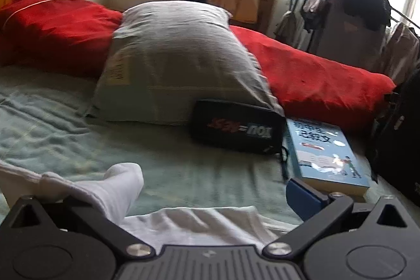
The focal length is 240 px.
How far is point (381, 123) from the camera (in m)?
0.581
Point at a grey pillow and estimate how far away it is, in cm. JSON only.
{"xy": [179, 61], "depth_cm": 52.2}
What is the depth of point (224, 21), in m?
0.787
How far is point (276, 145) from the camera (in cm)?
50.4
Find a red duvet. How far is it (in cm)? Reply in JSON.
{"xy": [308, 81], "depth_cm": 74.3}
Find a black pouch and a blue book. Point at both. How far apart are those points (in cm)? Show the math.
Black pouch: pixel (237, 128), depth ≈ 49.5 cm
Blue book: pixel (323, 154), depth ≈ 52.0 cm
Offset in the image plane ≈ 22.2 cm
Depth offset = 52.0 − 49.5 = 2.5 cm
Distance = √(offset in the image plane² + depth offset²) = √(22.2² + 2.5²) = 22.3 cm
